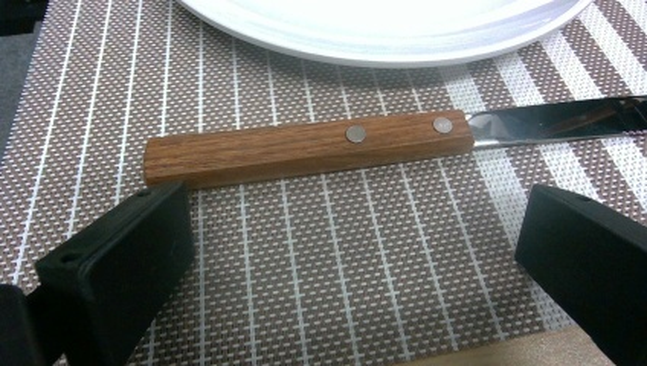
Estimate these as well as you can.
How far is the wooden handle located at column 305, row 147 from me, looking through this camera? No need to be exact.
10 cm or so.
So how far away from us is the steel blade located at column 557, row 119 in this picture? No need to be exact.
The steel blade located at column 557, row 119 sits about 11 cm away.
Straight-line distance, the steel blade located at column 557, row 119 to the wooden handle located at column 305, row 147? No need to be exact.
Roughly 9 cm in a straight line.
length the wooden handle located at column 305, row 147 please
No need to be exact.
10 cm.
